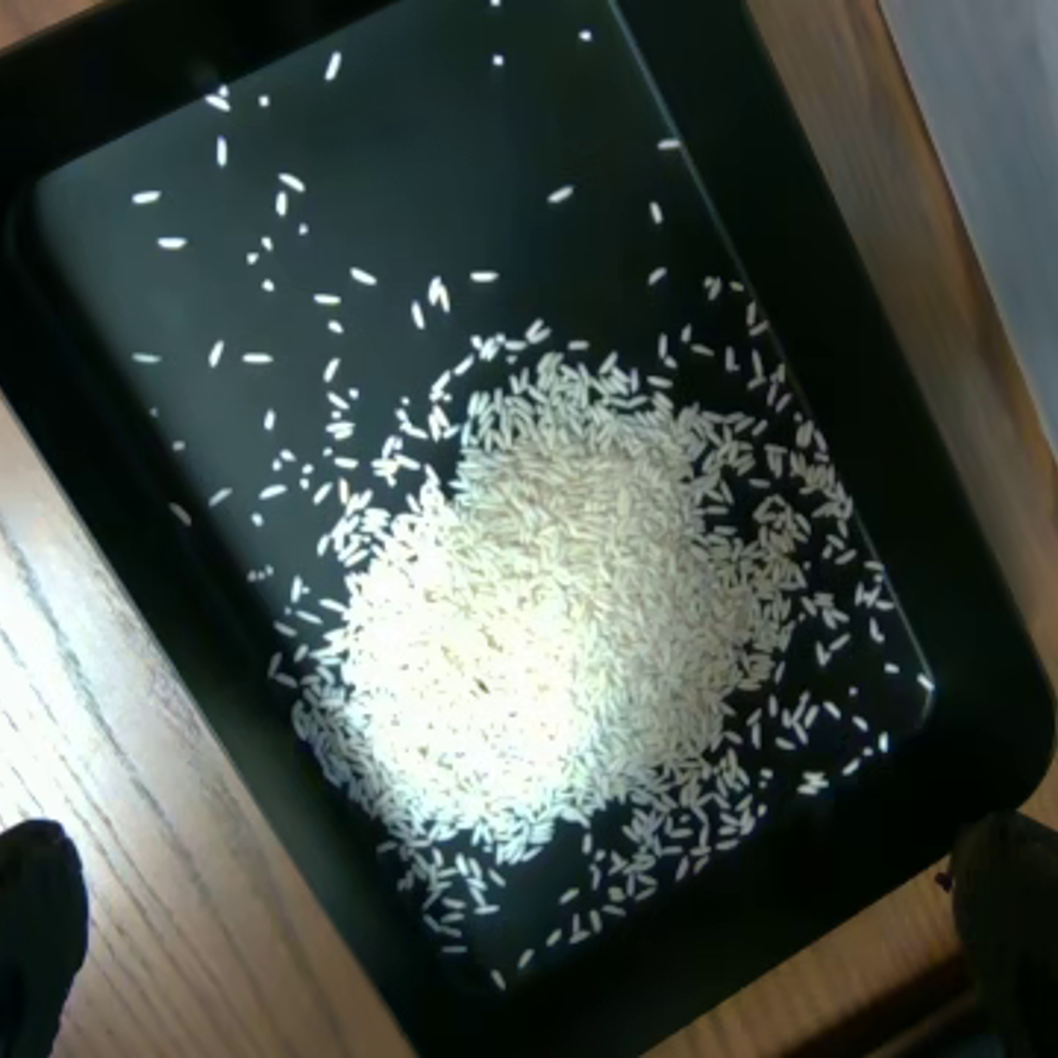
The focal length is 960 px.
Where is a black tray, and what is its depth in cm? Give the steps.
Pixel: (13, 189)
Edges: (164, 646), (840, 225)
Size in the image = √((840 − 164)² + (646 − 225)²) = 796 px
Actual size ≈ 19.4 cm
Distance from the camera = focal length × actual size / size in the image = 960 × 19.4 / 796 = 23.4 cm
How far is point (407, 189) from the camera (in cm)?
24.1
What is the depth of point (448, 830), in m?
0.260
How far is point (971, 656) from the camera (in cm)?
27.0
